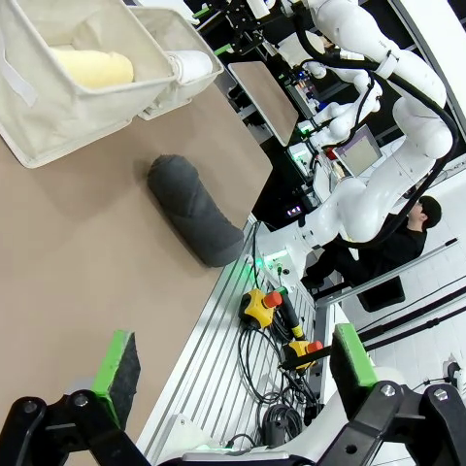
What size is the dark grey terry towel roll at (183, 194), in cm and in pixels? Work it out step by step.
Physical size ~ 20.8 cm
Edges: (157, 159), (231, 261)
Apparent size = sqrt((231 - 157)**2 + (261 - 159)**2) = 126 px
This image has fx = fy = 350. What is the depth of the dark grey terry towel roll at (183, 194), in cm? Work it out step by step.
Distance = focal length * physical size / apparent size = 350 * 20.8 / 126 = 57.8 cm
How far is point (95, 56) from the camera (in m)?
0.472
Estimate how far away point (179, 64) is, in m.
0.586
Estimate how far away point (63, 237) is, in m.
0.391
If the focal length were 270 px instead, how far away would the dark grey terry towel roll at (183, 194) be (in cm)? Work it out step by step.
Distance = focal length * physical size / apparent size = 270 * 20.8 / 126 = 44.6 cm
